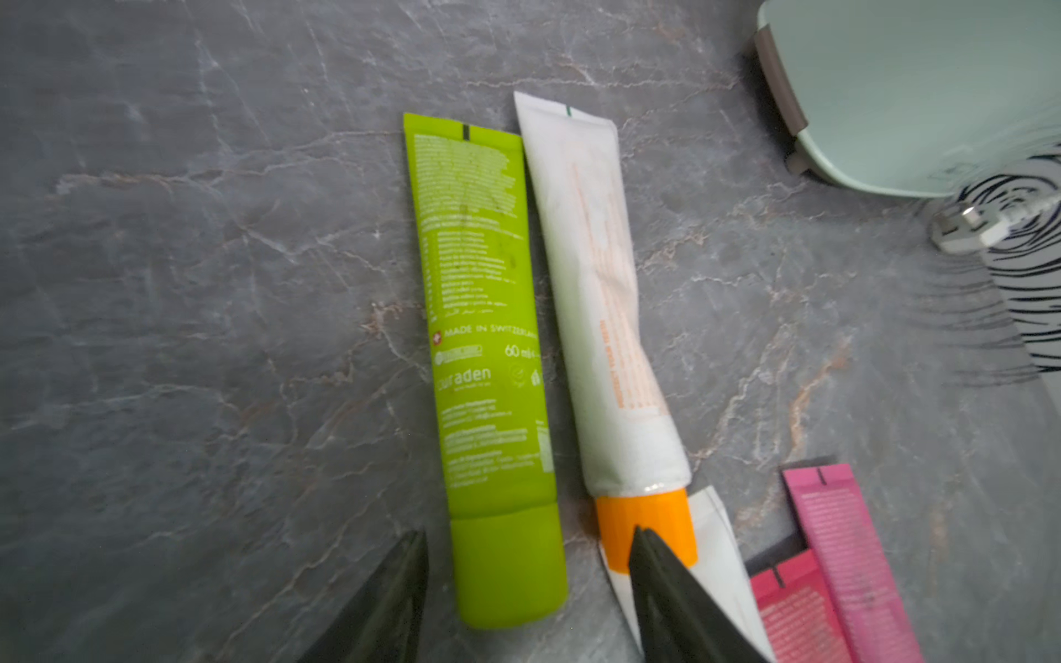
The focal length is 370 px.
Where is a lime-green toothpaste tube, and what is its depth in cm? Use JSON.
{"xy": [466, 162], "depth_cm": 12.7}
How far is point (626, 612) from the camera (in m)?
0.12
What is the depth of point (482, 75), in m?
0.16
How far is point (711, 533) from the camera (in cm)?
13.0
